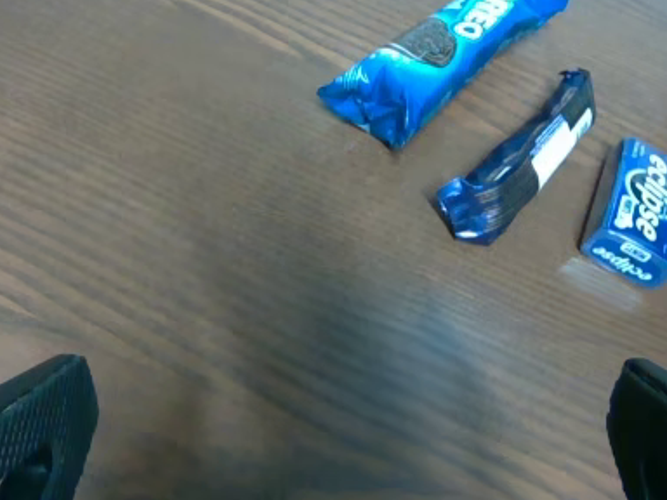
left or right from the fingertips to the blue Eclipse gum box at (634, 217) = right
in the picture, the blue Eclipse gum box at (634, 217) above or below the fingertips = above
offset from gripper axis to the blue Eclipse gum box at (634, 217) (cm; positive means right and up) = (13.7, -5.8)
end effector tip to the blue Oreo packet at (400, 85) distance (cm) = 18.5
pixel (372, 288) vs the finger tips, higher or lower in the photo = higher
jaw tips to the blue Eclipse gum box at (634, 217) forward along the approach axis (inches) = 6.5
